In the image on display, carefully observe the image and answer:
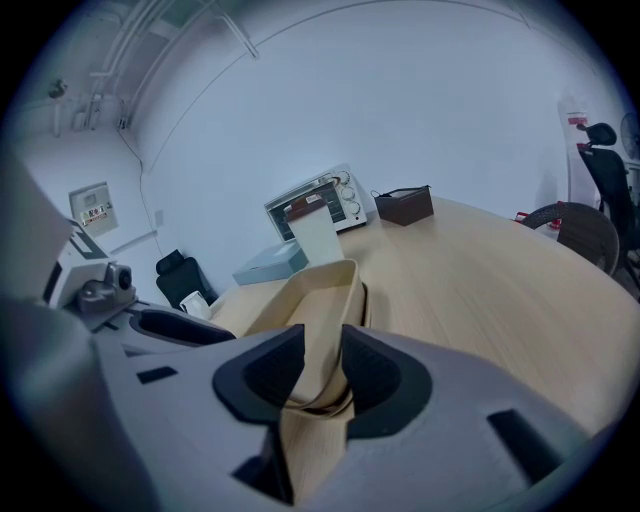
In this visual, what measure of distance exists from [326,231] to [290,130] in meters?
0.82

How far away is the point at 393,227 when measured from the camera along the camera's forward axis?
49.3cm

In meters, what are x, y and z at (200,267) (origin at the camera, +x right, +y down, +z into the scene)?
(-1.277, 0.166, 1.341)

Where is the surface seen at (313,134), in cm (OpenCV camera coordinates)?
(-4.4, -65.0, 71.2)

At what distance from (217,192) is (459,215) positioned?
4.588 ft

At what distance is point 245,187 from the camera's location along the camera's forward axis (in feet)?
3.00

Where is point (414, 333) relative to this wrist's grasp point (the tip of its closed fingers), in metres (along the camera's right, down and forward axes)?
(0.125, 0.051, 0.054)

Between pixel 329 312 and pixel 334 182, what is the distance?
518 mm

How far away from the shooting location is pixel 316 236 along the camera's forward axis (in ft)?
0.89

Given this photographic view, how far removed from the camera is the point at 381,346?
66mm

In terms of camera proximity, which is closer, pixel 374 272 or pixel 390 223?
pixel 374 272

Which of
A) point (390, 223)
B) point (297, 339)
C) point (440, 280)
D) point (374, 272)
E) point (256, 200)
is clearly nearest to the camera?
point (297, 339)

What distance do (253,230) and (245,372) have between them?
1.10 metres

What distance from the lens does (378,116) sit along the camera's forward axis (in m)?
0.61

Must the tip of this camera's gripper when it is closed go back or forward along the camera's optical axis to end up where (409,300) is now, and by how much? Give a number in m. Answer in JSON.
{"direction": "forward", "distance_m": 0.103}

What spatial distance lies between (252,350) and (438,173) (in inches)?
40.58

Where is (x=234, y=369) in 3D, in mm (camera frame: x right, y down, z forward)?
(-34, 46, 45)

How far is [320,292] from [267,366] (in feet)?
0.58

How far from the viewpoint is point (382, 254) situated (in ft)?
1.21

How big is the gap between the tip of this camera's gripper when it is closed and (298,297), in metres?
0.13

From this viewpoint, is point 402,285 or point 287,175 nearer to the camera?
point 402,285

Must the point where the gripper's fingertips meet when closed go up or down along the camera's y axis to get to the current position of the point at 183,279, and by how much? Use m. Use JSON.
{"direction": "down", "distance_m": 0.203}

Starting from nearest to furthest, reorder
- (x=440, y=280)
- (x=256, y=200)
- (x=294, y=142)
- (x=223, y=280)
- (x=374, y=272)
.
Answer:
(x=440, y=280) < (x=374, y=272) < (x=294, y=142) < (x=256, y=200) < (x=223, y=280)

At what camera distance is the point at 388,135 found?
64.4 cm

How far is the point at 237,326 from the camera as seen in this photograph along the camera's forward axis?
324 mm

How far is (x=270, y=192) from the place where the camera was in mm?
894
